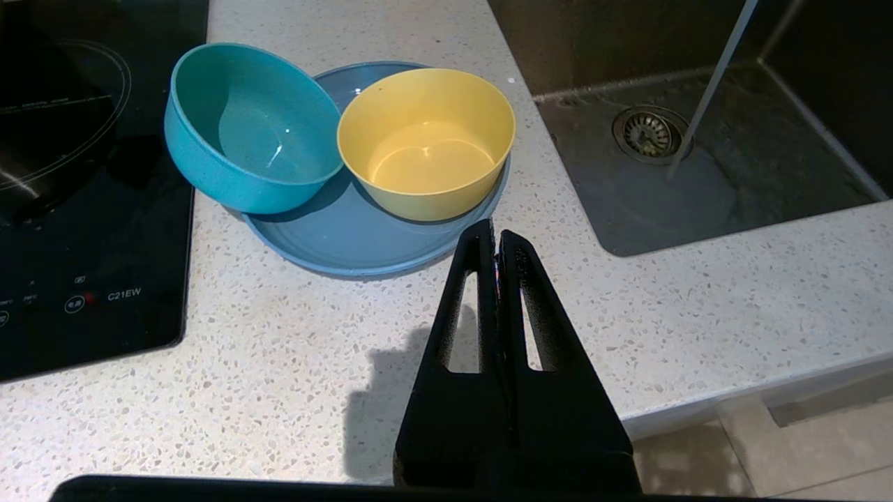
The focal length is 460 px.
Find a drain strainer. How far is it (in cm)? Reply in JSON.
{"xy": [649, 126], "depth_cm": 61.3}
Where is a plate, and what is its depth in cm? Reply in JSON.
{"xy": [339, 236], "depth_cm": 31.5}
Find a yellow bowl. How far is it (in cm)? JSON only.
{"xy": [426, 126], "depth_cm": 34.8}
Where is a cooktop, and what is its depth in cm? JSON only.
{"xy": [94, 187], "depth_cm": 34.8}
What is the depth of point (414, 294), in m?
0.303
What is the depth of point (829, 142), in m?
0.581
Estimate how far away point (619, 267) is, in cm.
31.2
